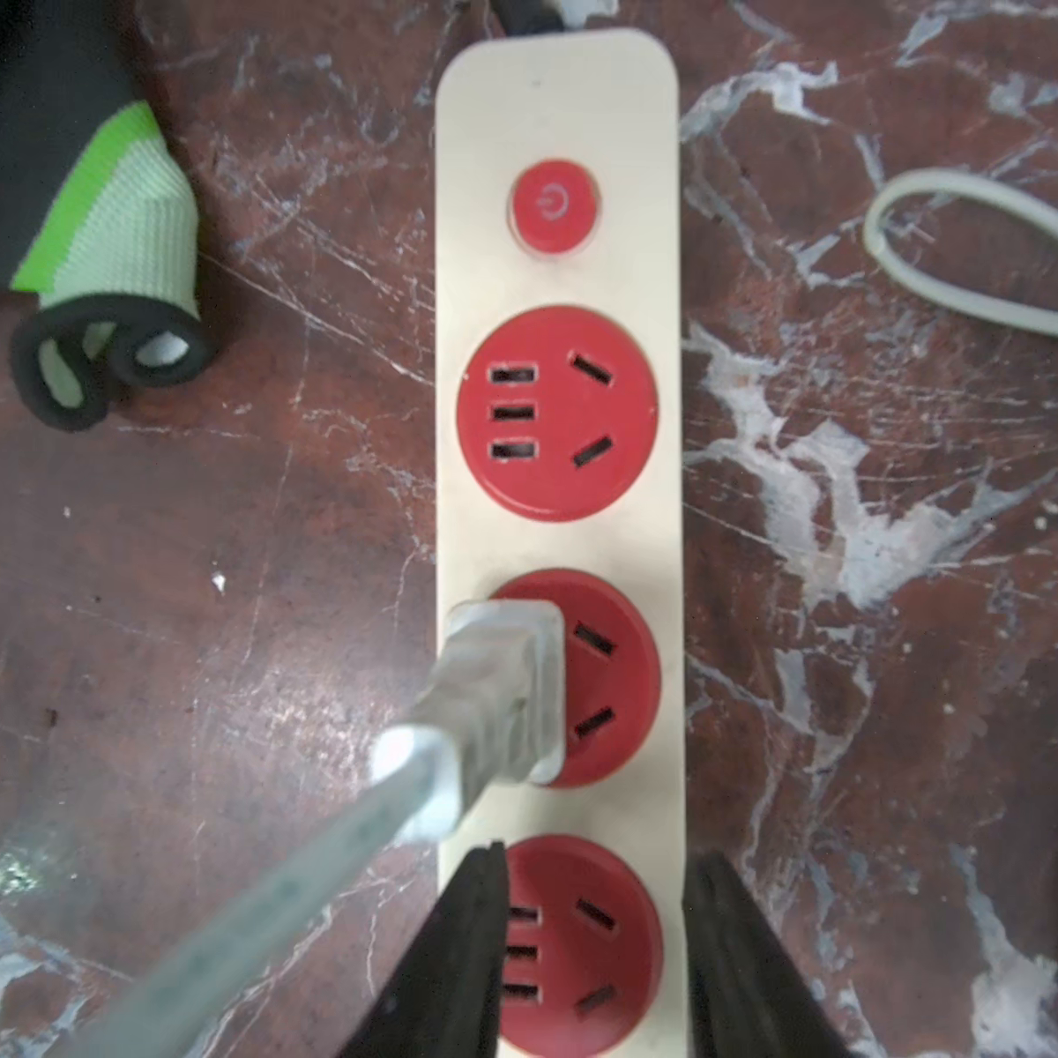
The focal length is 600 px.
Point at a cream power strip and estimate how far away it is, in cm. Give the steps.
Location: (556, 109)
Edges: (435, 546), (682, 543)
Apparent span = sqrt((682 - 435)^2 + (546 - 543)^2) = 247 px
Real span: about 4.6 cm
Distance from the camera = focal length * real span / apparent span = 600 * 4.6 / 247 = 11.2 cm
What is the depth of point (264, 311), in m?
0.146
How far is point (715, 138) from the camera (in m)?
0.136
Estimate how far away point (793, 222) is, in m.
0.134
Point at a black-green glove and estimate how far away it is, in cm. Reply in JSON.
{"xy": [40, 182], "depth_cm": 13.9}
